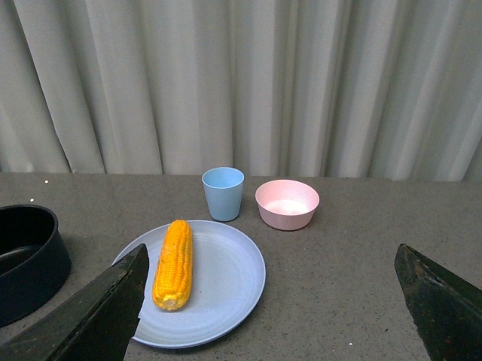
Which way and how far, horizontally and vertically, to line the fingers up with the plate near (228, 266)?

You'd go 0.029 metres to the left and 0.272 metres down.

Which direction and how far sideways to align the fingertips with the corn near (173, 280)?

0.096 metres to the left.

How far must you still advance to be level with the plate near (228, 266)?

0.260 metres more.

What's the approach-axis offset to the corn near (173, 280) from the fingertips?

Looks like 0.194 metres.

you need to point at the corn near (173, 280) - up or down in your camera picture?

Down, in the camera frame.

